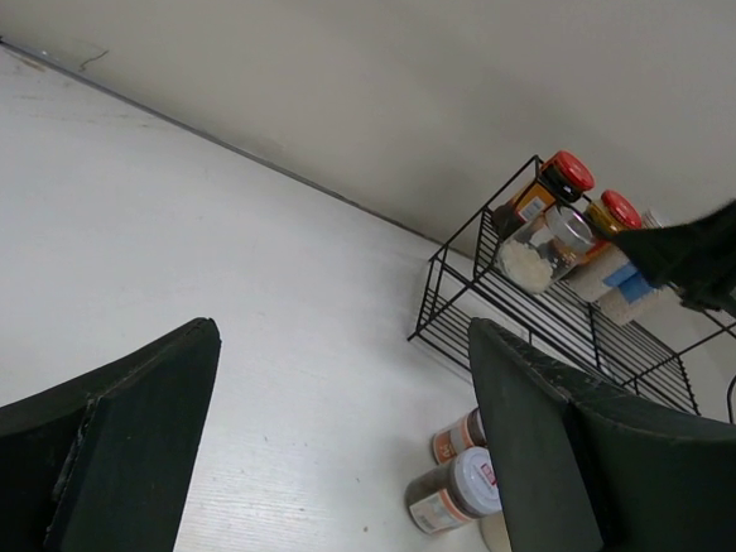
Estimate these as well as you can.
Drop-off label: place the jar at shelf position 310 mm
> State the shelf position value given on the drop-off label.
310 mm
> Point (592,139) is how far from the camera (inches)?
30.8
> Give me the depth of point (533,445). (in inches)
3.7
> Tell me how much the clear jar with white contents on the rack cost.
I can't tell its price from the photo.
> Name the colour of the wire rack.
Black
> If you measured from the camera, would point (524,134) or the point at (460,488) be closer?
point at (460,488)
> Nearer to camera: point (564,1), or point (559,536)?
point (559,536)
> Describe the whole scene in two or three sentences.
A black wire rack holding several jars stands on a white surface near a plain, light-coloured wall. More jars stand on the surface in front of the rack. Dark gripper fingers reach in from the bottom left and bottom right, and another dark, blurry shape juts in at the right edge.
